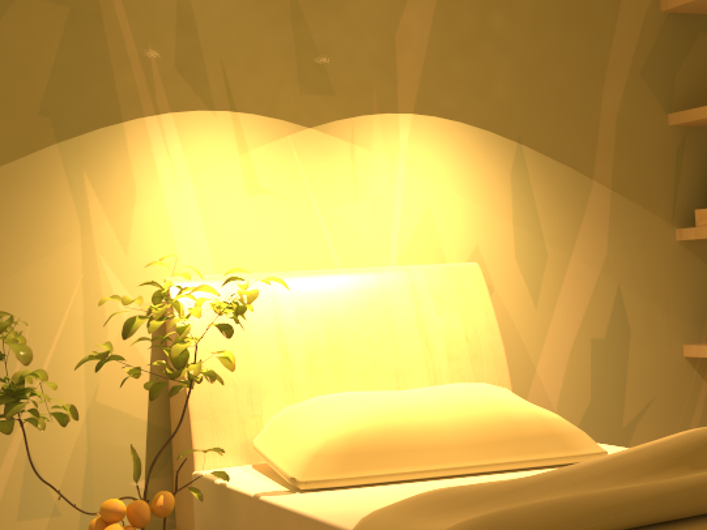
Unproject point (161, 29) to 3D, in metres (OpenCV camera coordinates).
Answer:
(-0.54, -0.66, 3.22)

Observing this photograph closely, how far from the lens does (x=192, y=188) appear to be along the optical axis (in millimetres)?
3248

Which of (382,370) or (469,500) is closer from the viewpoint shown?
(469,500)

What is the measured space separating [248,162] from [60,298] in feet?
2.21

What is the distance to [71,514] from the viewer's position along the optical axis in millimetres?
3053

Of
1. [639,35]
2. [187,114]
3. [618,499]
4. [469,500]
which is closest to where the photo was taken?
[618,499]

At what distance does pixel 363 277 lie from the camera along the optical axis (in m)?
3.41

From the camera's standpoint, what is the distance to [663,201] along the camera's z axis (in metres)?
4.06

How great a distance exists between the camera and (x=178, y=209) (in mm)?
3227

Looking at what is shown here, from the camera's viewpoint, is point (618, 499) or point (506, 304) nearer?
point (618, 499)

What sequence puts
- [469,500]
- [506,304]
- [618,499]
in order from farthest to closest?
[506,304] → [469,500] → [618,499]

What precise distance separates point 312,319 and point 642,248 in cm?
133

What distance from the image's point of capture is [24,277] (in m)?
3.02

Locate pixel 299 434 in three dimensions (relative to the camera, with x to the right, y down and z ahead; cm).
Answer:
(-13, 41, 283)

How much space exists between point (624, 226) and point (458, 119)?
0.73 metres

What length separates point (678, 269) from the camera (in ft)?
13.4

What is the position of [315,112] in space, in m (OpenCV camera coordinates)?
(-0.11, -0.45, 3.44)

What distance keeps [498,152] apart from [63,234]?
1441 mm

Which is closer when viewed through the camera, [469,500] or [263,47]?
[469,500]

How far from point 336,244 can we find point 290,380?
49 cm

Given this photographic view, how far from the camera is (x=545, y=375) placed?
12.5 feet

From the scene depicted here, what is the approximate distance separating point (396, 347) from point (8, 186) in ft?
3.87

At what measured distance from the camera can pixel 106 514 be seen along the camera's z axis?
2.57 metres
